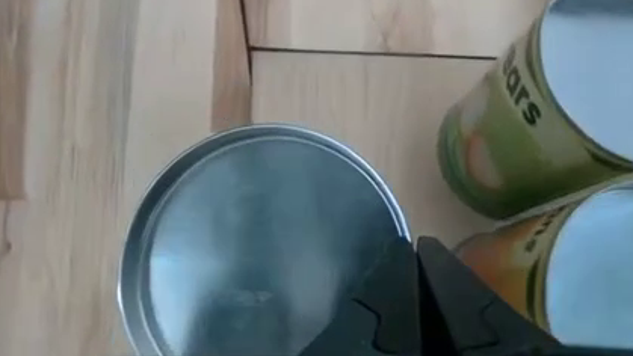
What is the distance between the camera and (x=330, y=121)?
232 millimetres

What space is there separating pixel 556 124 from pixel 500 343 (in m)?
0.101

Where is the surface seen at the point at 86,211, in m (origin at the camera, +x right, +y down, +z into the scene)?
(-0.117, 0.017, 0.261)

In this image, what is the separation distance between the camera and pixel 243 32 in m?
0.292

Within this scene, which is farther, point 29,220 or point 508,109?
point 29,220

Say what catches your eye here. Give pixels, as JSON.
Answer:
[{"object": "can", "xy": [263, 243]}]

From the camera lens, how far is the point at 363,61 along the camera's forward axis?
0.792ft

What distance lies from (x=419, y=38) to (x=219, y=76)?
122mm

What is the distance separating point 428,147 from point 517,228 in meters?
0.076

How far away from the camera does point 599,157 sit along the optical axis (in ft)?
0.456

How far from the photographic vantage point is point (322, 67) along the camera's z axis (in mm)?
239

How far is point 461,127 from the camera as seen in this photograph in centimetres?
20.4

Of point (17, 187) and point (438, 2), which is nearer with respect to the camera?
point (17, 187)

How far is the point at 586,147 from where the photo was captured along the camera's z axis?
0.138 meters

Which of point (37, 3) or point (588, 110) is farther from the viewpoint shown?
point (37, 3)

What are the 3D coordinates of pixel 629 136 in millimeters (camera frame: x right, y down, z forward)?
(91, -12, 135)

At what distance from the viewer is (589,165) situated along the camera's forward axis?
5.68 inches

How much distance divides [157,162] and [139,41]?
73 mm
